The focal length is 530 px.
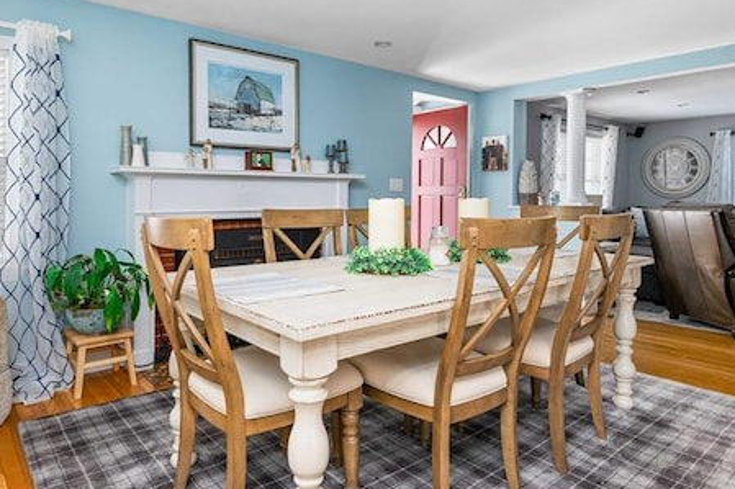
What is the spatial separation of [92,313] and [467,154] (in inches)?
170

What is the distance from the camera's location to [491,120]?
5902mm

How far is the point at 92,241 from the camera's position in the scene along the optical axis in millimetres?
3251

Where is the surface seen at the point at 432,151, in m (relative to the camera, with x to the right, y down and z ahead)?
(0.78, -1.13, 6.40)

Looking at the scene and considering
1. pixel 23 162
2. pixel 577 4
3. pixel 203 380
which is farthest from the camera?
pixel 577 4

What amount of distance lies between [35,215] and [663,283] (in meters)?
4.64

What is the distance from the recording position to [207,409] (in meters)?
1.62

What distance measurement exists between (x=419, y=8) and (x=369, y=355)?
2.40m

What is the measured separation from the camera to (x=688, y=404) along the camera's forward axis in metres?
2.79

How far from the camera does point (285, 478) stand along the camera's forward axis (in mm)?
1989

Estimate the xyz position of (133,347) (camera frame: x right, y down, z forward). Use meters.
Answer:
(-1.49, 0.65, 3.30)

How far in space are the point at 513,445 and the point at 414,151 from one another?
5.19 metres

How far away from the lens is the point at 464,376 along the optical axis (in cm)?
170

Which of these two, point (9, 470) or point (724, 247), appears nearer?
point (9, 470)

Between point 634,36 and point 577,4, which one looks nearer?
point 577,4

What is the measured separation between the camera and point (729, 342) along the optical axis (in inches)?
157

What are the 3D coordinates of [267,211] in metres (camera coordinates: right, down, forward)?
(-0.49, -0.16, 2.53)

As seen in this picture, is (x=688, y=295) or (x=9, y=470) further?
(x=688, y=295)

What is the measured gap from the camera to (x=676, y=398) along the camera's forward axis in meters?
2.87

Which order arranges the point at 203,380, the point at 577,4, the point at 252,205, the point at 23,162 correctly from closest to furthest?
1. the point at 203,380
2. the point at 23,162
3. the point at 577,4
4. the point at 252,205

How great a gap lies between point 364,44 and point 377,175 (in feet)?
4.08

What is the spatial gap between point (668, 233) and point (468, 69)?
7.16 feet

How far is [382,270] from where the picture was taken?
6.66 ft
